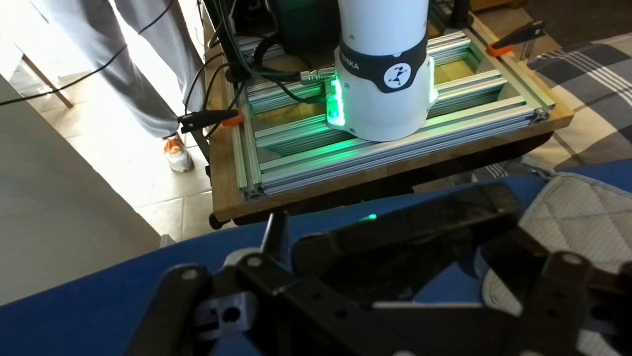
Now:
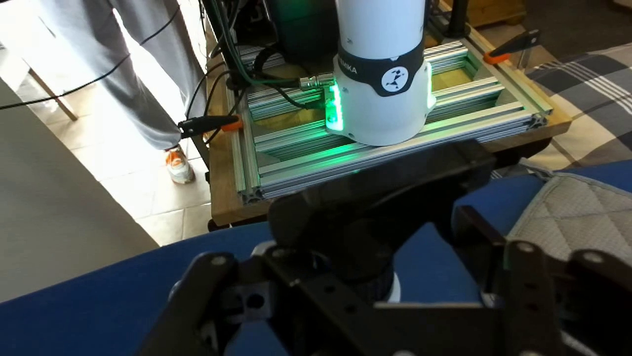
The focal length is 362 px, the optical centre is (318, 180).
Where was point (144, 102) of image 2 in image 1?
[141, 89]
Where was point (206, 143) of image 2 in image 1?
[206, 137]
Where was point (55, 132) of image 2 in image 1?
[51, 121]
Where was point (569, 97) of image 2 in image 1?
[571, 89]
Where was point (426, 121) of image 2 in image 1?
[428, 116]
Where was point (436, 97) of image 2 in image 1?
[438, 90]
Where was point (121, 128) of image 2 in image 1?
[118, 115]
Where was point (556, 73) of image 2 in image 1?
[559, 64]
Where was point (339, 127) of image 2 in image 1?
[341, 122]
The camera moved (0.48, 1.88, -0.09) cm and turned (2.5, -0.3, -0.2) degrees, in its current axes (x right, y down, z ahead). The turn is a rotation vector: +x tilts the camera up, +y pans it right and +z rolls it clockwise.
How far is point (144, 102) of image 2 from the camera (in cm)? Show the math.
Match in image 1: (141, 89)
Lens distortion: small
Without the rotation = (141, 89) rotated by (-2.5, 0.3, 0.2) degrees = (145, 105)
Disparity in y = 105 - 102 = 3 px, too small to triangulate
Estimated depth: about 161.8 cm
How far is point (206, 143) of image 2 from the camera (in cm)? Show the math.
Match in image 1: (206, 137)
Lens distortion: small
Without the rotation = (206, 137) rotated by (-2.5, 0.3, 0.2) degrees = (209, 153)
Disparity in y = 153 - 143 = 10 px
Pixels from centre = 153 - 180 = -27 px
Depth = (focal length * move down - pixels from centre * move ahead) / disparity = (362 * 1.88 - (-27) * (-0.09)) / 10 = (680.56 - 2.43) / 10 = 678.13 / 10 = 67.8 cm
